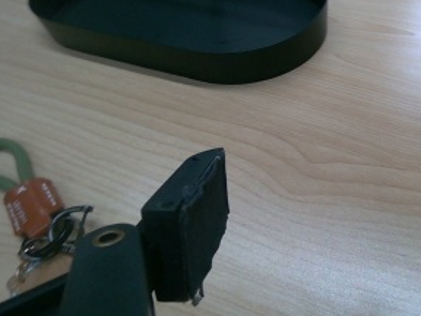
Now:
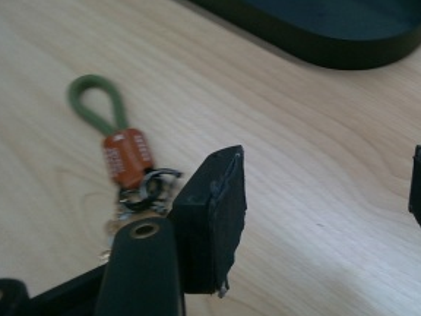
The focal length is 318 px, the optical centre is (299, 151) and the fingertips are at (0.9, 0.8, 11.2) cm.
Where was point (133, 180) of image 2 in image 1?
[40, 228]
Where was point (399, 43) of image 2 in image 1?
[297, 44]
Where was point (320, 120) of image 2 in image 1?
[234, 130]
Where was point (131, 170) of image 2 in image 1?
[36, 218]
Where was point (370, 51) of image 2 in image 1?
[272, 58]
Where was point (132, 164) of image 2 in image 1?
[37, 212]
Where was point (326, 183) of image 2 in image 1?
[246, 185]
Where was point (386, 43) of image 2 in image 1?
[285, 46]
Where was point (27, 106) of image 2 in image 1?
out of view
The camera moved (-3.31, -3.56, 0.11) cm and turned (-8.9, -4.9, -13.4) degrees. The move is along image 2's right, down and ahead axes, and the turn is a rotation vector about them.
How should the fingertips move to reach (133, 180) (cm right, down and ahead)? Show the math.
In image 1: (40, 228)
Lens distortion: small
Without the rotation = (40, 228) rotated by (8.9, 4.9, 13.4) degrees = (80, 120)
Shift in y = 120 − 180 = -60 px
Pixels from centre = 120 − 151 = -31 px
Depth = (focal length × move down − pixels from centre × move ahead) ÷ shift = (318 × (-3.56) − (-31) × 0.11) ÷ (-60) = (-1132.08 − (-3.41)) ÷ (-60) = -1128.67 ÷ (-60) = 18.8 cm
Right of the camera = (x − centre x) × depth ÷ focal length = (133 − 299) × 18.8 ÷ 318 = -9.8 cm
Down from the camera = (y − centre y) × depth ÷ focal length = (180 − 151) × 18.8 ÷ 318 = 1.7 cm
Offset = (right, down, depth) − fingertips = (-9.8, 1.7, 18.8) − (0.9, 0.8, 11.2) = (-10.7, 0.9, 7.6) cm
Would the fingertips close on that exact spot? no
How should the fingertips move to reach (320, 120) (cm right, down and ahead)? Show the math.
In image 1: (234, 130)
Lens distortion: small
Without the rotation = (234, 130) rotated by (8.9, 4.9, 13.4) degrees = (273, 69)
Shift in y = 69 − 120 = -51 px
Pixels from centre = 69 − 151 = -82 px
Depth = (focal length × move down − pixels from centre × move ahead) ÷ shift = (318 × (-3.56) − (-82) × 0.11) ÷ (-51) = (-1132.08 − (-9.02)) ÷ (-51) = -1123.06 ÷ (-51) = 22.0 cm
Right of the camera = (x − centre x) × depth ÷ focal length = (320 − 299) × 22.0 ÷ 318 = 1.5 cm
Down from the camera = (y − centre y) × depth ÷ focal length = (120 − 151) × 22.0 ÷ 318 = -2.1 cm
Offset = (right, down, depth) − fingertips = (1.5, -2.1, 22.0) − (0.9, 0.8, 11.2) = (0.6, -2.9, 10.8) cm
Would the fingertips close on that exact spot? no
